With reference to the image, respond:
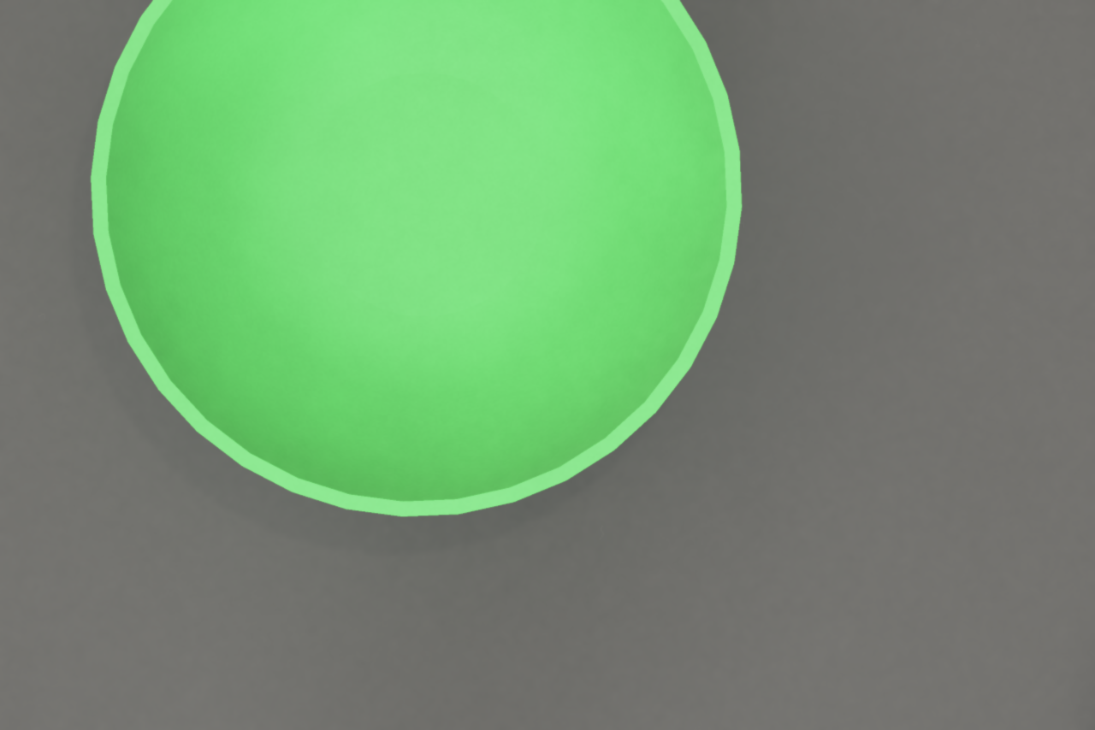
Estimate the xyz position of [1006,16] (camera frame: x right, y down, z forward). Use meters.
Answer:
(0.099, -0.075, 0.699)

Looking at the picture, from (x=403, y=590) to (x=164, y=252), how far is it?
9.2 centimetres

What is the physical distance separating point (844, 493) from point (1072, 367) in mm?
56

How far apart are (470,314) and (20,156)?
0.10 metres

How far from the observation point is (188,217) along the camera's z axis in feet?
2.24

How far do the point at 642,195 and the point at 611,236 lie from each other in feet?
0.04

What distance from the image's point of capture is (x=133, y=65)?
65.3 cm

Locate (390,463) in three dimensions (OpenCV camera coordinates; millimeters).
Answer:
(-33, 21, 673)

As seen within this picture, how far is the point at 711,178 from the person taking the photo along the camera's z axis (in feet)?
2.17

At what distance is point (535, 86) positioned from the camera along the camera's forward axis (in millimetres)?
694

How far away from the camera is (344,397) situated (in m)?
0.69

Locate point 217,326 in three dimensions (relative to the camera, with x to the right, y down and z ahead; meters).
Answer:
(-0.069, -0.008, 0.680)

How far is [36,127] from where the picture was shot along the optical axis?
70.0cm

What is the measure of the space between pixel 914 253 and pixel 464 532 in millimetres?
115

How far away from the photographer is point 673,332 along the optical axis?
66.5 cm

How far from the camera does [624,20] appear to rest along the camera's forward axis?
0.67 meters

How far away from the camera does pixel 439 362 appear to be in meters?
0.70

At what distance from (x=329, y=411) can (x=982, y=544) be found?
14.5cm
